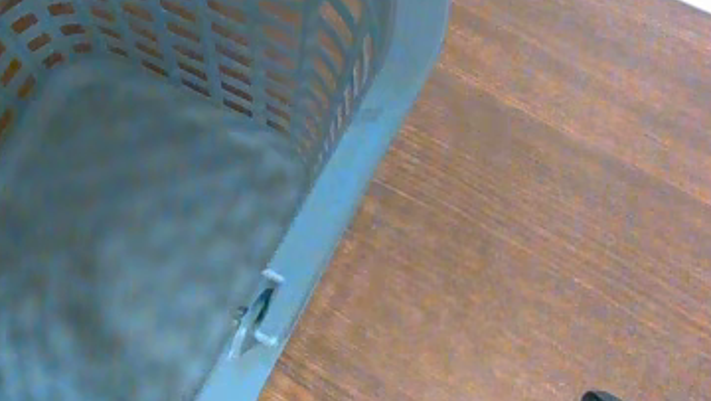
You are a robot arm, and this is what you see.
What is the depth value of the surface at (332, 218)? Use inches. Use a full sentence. Measured from the camera, the surface at (332, 218) is 7.9 inches away.
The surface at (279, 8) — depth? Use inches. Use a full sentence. From where the picture was taken, the surface at (279, 8) is about 12.7 inches away.
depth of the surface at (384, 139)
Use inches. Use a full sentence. Relative to the camera, the surface at (384, 139) sits at a depth of 8.2 inches.
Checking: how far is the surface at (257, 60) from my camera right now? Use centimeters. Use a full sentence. In this image, the depth of the surface at (257, 60) is roughly 38.5 centimeters.
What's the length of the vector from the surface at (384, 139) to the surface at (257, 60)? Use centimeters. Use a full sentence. Between the surface at (384, 139) and the surface at (257, 60), the distance is 20.0 centimeters.
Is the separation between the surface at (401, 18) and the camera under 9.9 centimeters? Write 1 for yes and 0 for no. 0
